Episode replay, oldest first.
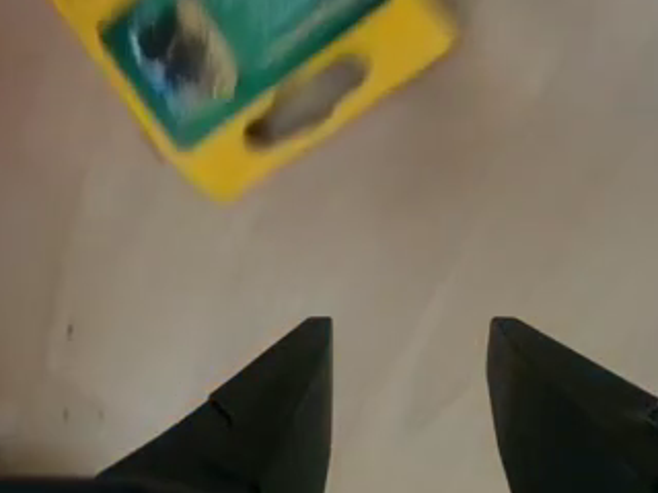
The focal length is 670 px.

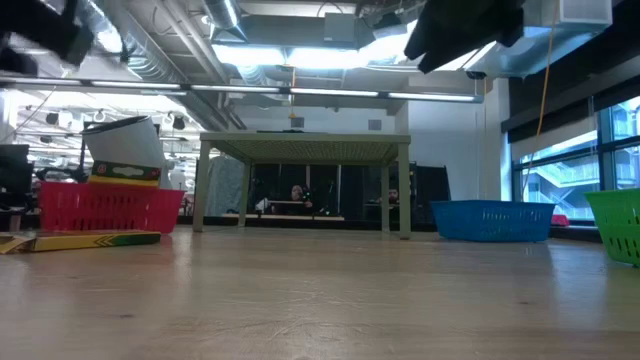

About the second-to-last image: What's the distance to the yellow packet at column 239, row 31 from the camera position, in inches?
5.5
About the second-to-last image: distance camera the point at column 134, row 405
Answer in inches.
7.8
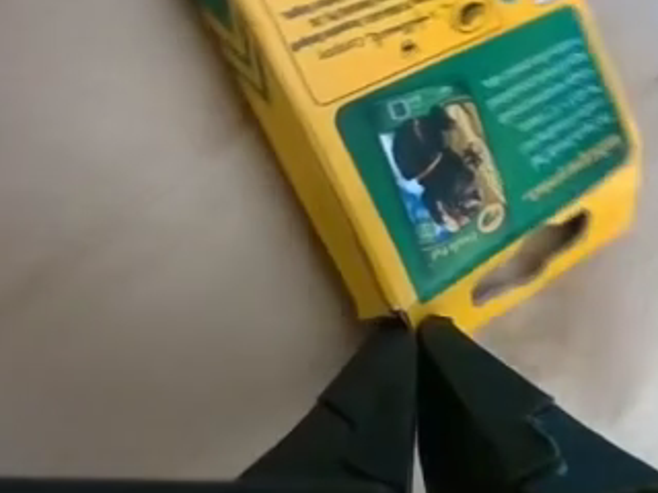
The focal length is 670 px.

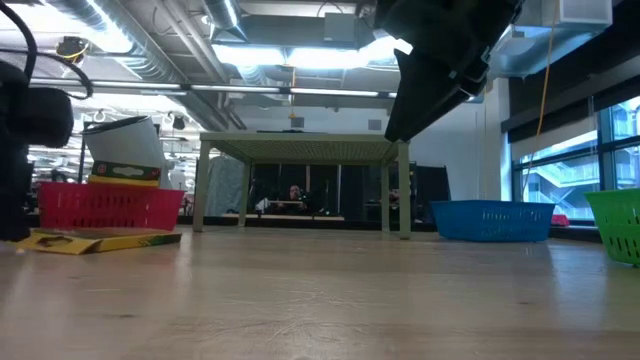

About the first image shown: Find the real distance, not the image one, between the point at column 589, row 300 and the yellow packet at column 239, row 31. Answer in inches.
3.8
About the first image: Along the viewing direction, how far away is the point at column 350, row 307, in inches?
6.5
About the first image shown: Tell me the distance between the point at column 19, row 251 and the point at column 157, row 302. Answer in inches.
1.7
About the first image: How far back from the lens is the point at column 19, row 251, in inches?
7.5
